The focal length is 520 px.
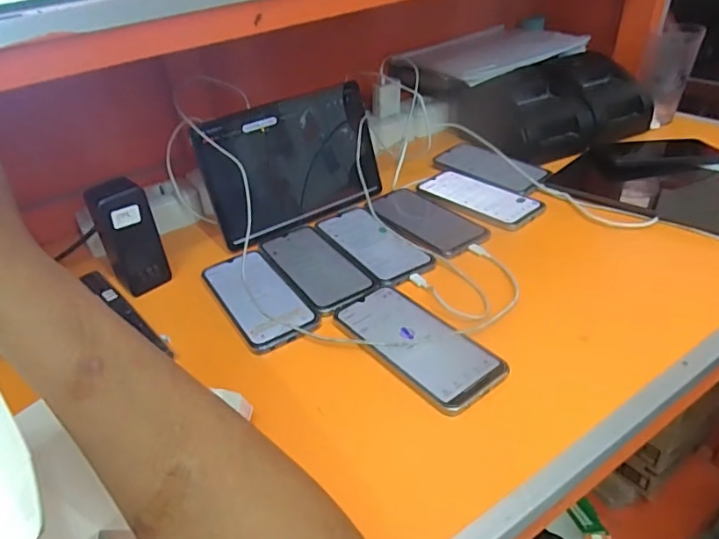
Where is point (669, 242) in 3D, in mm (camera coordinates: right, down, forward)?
(350, -30, 616)

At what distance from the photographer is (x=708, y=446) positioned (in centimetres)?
103.9

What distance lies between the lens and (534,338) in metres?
0.507

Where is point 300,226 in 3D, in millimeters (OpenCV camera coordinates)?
(-81, -58, 704)

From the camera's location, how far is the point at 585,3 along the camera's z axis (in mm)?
996

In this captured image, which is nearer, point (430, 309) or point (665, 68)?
point (430, 309)

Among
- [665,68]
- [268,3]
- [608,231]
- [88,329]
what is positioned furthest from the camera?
[665,68]

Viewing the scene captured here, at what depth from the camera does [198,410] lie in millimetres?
243

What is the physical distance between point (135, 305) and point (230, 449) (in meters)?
0.407

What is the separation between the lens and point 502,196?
2.416 ft

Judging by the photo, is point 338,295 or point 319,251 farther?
point 319,251

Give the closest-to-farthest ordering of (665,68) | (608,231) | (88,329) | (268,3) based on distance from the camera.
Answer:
(88,329) < (268,3) < (608,231) < (665,68)

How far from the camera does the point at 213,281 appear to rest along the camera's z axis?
24.06 inches

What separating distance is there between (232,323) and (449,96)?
2.065ft

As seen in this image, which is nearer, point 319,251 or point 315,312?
point 315,312

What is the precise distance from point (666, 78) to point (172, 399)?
0.959m

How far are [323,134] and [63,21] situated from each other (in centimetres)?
36.4

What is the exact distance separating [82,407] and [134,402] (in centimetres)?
2.1

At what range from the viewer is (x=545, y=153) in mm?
844

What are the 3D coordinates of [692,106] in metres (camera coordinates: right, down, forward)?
(1.037, -0.509, 1.706)

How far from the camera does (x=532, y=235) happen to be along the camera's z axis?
25.79 inches

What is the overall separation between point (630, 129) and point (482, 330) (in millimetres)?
583

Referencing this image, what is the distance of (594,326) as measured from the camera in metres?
0.522
